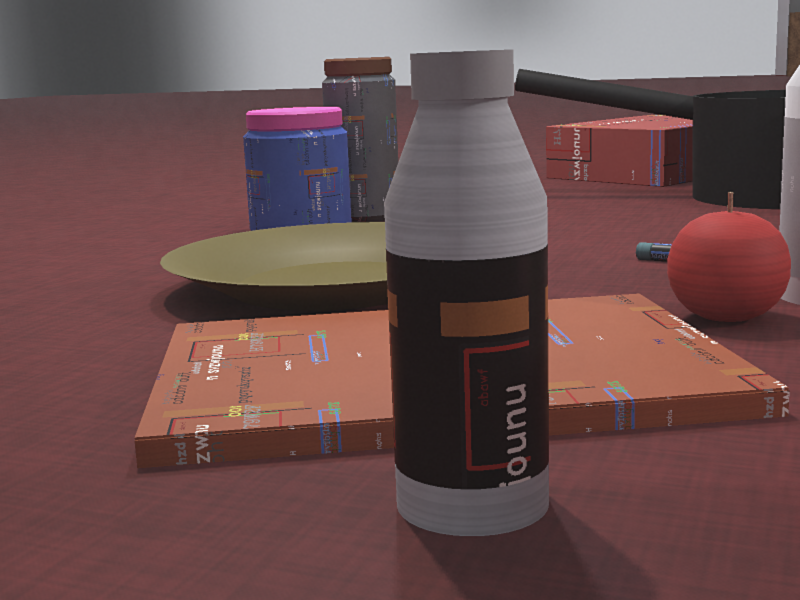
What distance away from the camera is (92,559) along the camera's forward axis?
30.4 centimetres

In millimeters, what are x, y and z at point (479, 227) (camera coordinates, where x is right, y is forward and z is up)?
(22, 288, 20)

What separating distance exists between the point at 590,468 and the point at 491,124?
0.13 meters

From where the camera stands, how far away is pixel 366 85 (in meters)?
0.88

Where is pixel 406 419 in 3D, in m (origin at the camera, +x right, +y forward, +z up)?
(0.002, 0.311, -0.036)

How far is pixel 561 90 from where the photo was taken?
3.258 ft

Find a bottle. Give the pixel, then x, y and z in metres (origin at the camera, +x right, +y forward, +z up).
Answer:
[468, 304], at (0.019, 0.293, -0.001)

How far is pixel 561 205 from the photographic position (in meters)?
0.97

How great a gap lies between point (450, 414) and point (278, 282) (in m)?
0.37

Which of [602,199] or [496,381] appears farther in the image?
[602,199]

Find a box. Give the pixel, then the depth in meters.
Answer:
(622, 151), 1.100 meters

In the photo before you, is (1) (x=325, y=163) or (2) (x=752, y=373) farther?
(1) (x=325, y=163)

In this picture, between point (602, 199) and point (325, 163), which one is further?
point (602, 199)

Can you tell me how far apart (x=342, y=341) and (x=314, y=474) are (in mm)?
132

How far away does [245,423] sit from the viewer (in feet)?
1.25

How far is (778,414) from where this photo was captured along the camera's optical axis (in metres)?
0.40

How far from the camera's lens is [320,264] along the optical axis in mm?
711

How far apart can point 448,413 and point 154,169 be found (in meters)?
1.24

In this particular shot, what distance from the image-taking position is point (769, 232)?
51.5 cm
